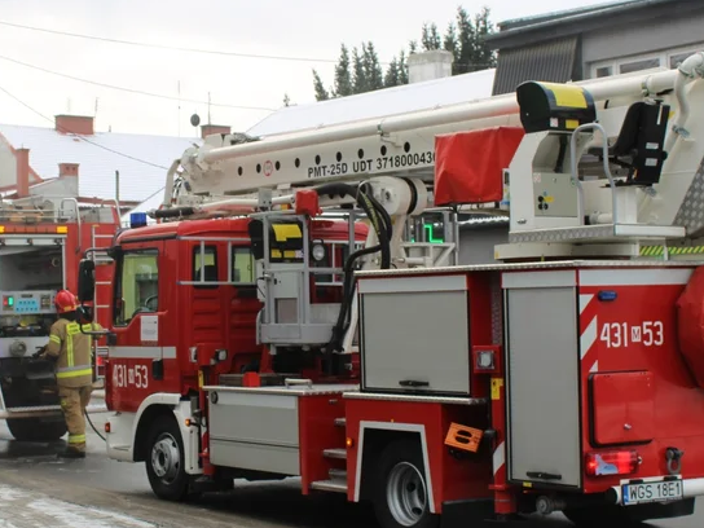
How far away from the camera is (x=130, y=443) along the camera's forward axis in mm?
13845

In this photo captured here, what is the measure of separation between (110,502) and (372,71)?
59.7 metres

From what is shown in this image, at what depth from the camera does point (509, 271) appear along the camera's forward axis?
9.58 meters

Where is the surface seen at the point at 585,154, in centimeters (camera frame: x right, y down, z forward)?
(172, -81, 1024)

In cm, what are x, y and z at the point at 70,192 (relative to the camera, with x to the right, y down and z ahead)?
(-1004, -257, 4813)

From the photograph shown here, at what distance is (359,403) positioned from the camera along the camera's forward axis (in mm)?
10825

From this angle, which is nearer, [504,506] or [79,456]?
[504,506]

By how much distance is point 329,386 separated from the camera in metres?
12.1

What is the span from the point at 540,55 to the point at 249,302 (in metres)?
13.9

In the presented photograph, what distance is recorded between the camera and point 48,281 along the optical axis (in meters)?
18.6

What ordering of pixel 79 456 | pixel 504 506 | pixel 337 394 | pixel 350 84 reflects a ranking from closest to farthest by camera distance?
pixel 504 506 < pixel 337 394 < pixel 79 456 < pixel 350 84

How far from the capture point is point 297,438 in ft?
38.0

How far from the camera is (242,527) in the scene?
1191cm

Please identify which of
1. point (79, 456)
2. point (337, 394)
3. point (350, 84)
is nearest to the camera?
point (337, 394)

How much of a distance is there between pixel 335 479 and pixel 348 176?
111 inches

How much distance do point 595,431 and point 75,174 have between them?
5104 cm

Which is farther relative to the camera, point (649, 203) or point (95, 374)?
point (95, 374)

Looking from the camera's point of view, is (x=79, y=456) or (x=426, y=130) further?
(x=79, y=456)

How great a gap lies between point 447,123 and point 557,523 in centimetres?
361

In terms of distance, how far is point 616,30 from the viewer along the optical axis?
2449cm

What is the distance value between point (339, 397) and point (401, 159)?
2.15m

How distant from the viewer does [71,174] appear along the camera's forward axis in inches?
2273

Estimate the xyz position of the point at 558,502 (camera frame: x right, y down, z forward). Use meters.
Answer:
(1.40, 1.63, 9.48)
